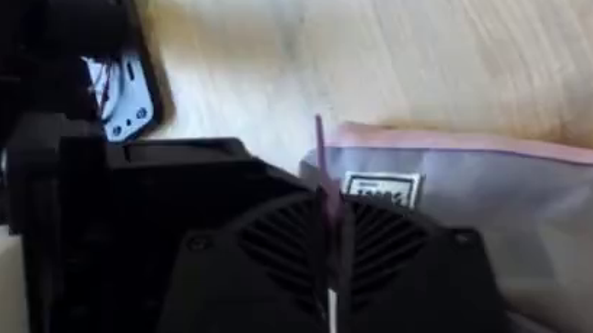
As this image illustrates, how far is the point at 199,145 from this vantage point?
20.3 centimetres

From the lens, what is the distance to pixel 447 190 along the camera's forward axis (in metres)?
0.208

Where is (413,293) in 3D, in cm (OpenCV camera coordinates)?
(2.9, 3.1, 12.7)

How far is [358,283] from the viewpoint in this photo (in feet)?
0.457

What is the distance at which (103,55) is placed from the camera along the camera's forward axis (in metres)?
0.437

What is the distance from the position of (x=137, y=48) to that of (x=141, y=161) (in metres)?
0.271

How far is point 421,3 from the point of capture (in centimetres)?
26.9

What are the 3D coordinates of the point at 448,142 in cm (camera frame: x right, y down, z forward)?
(6.6, -1.0, 22.5)

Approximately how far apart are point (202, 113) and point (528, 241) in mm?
265

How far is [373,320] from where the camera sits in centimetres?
11.9

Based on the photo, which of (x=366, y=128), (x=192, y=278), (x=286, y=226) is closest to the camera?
(x=192, y=278)

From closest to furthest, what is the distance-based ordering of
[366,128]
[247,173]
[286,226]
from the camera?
[286,226]
[247,173]
[366,128]

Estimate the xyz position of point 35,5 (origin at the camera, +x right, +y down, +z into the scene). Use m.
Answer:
(-0.180, -0.112, 0.378)

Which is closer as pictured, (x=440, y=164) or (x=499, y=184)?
(x=499, y=184)

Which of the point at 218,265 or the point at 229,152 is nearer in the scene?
the point at 218,265

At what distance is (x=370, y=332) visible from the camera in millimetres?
116

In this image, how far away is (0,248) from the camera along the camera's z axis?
147 millimetres

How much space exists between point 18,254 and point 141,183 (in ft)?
0.132

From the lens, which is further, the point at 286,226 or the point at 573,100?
the point at 573,100

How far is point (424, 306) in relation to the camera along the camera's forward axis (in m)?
0.123

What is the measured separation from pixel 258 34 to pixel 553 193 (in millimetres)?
222

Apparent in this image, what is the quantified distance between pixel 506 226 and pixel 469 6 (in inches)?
4.71

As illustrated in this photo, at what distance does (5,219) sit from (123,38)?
29.0 centimetres
